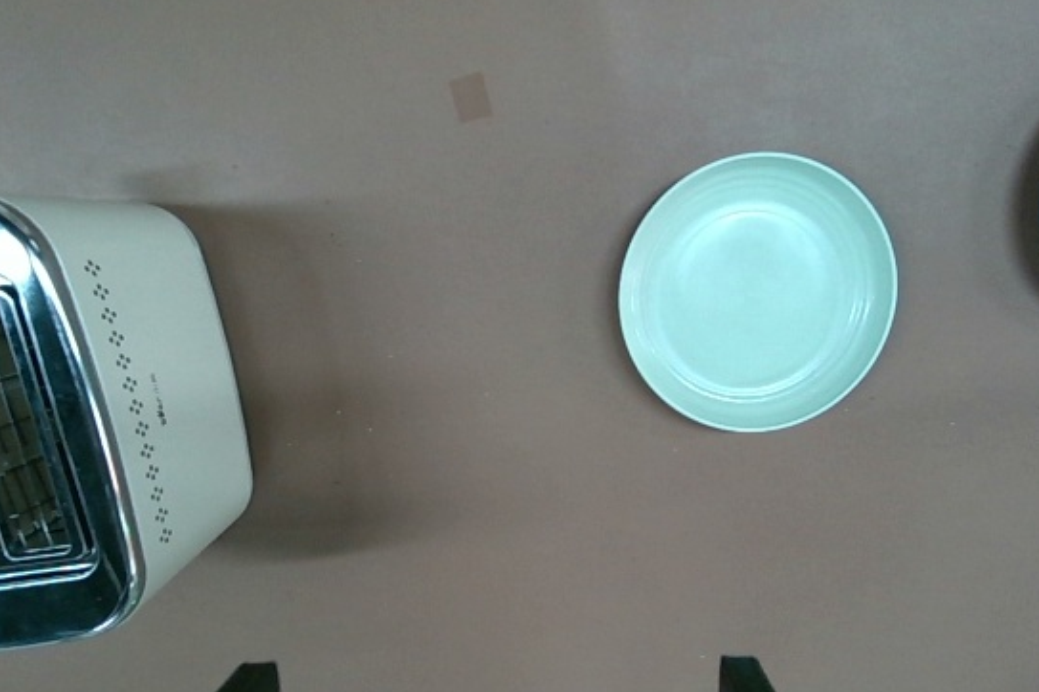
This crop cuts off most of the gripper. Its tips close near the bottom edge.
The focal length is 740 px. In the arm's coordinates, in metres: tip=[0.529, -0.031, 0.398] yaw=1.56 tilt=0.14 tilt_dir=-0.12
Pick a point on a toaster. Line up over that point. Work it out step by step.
Toaster: pixel (92, 465)
Going straight down, the gripper lands at: (545, 355)
Error right in the image ≈ -0.239 m
Error up in the image ≈ -0.024 m
Image right, in the arm's axes = (cos(yaw), sin(yaw)) = (cos(1.56), sin(1.56)) = (0.011, 1.000)
Image up, in the arm's axes = (-sin(yaw), cos(yaw)) = (-1.000, 0.011)
Move = error right × image right + error up × image up = -0.239 × (0.011, 1.000) + (-0.024) × (-1.000, 0.011) = (0.021, -0.239) m
New position = tip + move = (0.529, -0.031) + (0.021, -0.239) = (0.550, -0.270) m
Distance to move = √(0.021² + (-0.239)²) = 0.240 m
Lined up to begin with (within 0.02 m)? 0.240 ≥ 0.02, so no
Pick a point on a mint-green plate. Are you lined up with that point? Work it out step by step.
Mint-green plate: pixel (760, 272)
Going straight down, the gripper lands at: (545, 355)
Error right in the image ≈ 0.158 m
Error up in the image ≈ 0.060 m
Image right, in the arm's axes = (cos(yaw), sin(yaw)) = (cos(1.56), sin(1.56)) = (0.011, 1.000)
Image up, in the arm's axes = (-sin(yaw), cos(yaw)) = (-1.000, 0.011)
Move = error right × image right + error up × image up = 0.158 × (0.011, 1.000) + 0.060 × (-1.000, 0.011) = (-0.058, 0.159) m
New position = tip + move = (0.529, -0.031) + (-0.058, 0.159) = (0.471, 0.128) m
Distance to move = √((-0.058)² + 0.159²) = 0.169 m
Lined up (within 0.02 m)? 0.169 ≥ 0.02, so no
